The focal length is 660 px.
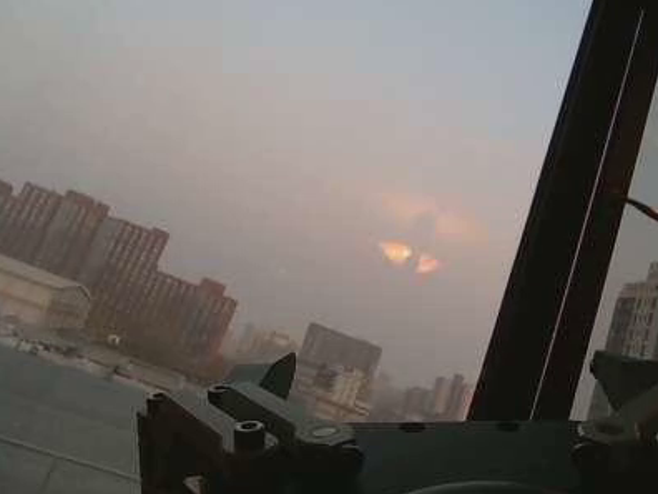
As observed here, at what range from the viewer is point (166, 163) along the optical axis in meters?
0.88

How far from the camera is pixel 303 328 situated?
0.88m

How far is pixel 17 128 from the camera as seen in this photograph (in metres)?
0.86

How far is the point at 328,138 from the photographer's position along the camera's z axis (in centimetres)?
91.1

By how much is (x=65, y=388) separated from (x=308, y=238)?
34.3 cm

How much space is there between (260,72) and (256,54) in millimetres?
26

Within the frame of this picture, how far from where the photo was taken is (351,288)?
0.90m

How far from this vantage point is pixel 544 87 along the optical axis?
96.4cm

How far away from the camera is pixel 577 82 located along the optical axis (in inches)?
37.88

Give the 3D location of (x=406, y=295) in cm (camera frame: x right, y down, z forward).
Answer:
(10.8, 6.6, 90.7)

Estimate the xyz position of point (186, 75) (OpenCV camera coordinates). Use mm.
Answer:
(-186, -228, 893)

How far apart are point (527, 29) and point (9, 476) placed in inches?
36.09

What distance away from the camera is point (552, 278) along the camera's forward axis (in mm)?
925

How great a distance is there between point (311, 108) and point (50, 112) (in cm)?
32.8

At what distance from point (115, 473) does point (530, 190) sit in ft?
2.19

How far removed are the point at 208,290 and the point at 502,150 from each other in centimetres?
45.9

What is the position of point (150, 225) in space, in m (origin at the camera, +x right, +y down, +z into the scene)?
(-0.224, -0.028, 0.870)

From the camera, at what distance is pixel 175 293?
86.6cm
